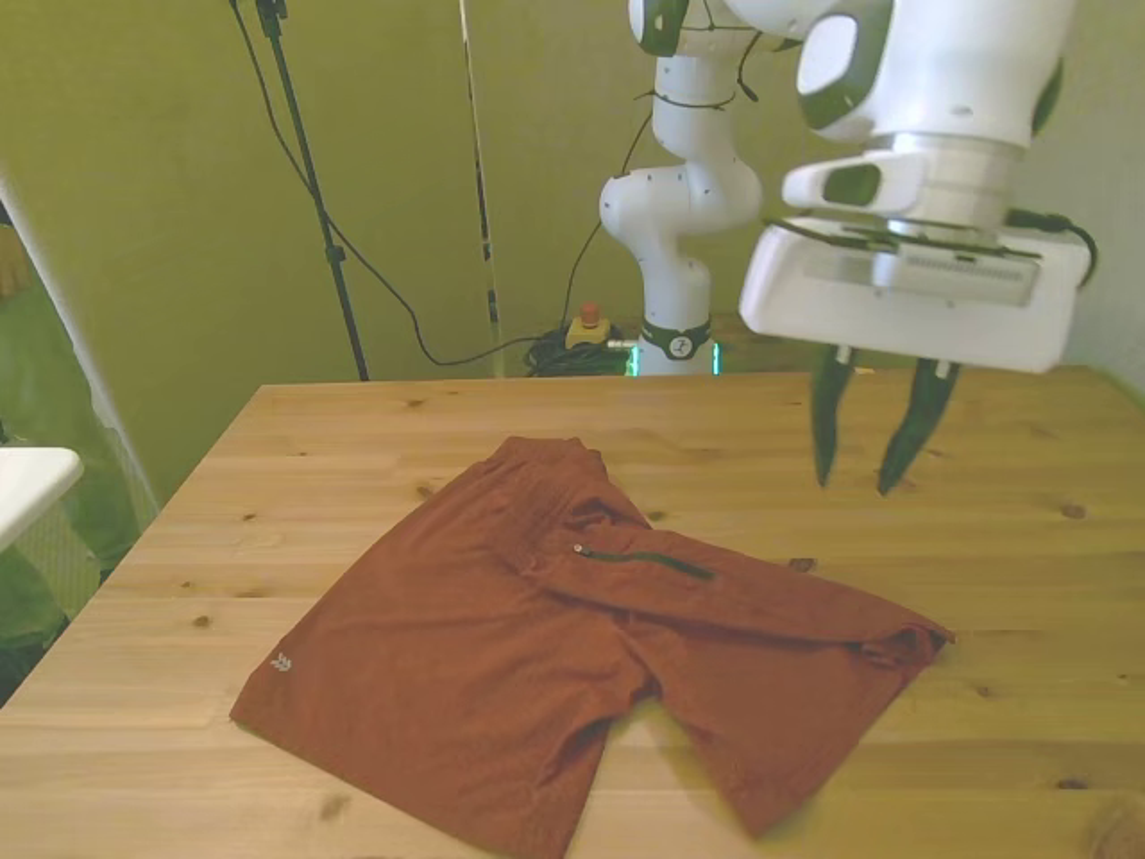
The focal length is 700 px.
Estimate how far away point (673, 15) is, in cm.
74.5
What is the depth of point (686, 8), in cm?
74.5
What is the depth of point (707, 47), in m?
0.784
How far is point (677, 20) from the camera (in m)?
0.749
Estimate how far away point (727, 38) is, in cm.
77.3
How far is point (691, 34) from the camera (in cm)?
76.7
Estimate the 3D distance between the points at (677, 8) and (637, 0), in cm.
5.3
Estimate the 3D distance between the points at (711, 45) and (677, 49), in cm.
3.8
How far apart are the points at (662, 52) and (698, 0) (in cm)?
6.7
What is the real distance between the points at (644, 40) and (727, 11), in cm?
9.2
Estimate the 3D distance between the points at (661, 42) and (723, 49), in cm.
7.4
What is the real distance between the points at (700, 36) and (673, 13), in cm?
4.3
